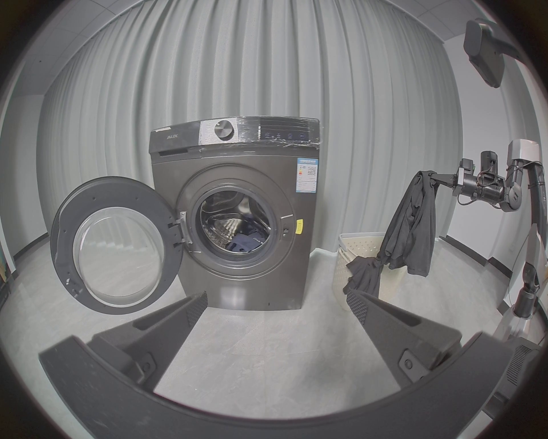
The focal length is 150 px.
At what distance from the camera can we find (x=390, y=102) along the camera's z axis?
0.775 metres

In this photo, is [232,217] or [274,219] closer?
[274,219]

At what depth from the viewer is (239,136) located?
1.324ft

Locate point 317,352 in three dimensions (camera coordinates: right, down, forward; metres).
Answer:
(0.185, 0.558, 0.480)

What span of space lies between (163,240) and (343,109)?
50.04 inches

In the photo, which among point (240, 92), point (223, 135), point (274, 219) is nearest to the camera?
point (223, 135)

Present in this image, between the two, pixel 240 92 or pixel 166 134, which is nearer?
pixel 166 134

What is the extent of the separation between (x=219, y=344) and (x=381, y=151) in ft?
5.248

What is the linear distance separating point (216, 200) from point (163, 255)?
412 mm

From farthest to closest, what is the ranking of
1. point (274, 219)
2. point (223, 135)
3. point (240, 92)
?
point (240, 92), point (274, 219), point (223, 135)

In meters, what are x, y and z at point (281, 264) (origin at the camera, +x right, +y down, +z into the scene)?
(0.031, 0.177, 0.575)

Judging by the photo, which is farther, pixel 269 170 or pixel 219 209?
pixel 219 209

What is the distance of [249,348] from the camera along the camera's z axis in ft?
1.647

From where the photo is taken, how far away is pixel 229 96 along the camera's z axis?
0.754 m

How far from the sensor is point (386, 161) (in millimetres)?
956

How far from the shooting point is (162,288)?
1.446 ft

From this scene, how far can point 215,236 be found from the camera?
81.3cm

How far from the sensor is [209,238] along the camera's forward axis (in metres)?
0.619

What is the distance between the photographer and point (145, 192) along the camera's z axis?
359 mm

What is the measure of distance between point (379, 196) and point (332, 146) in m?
0.565

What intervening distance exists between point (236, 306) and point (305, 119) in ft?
2.759

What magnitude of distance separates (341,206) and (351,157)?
36.7cm

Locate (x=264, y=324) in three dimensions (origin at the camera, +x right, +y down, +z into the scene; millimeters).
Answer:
(-46, 503, 622)
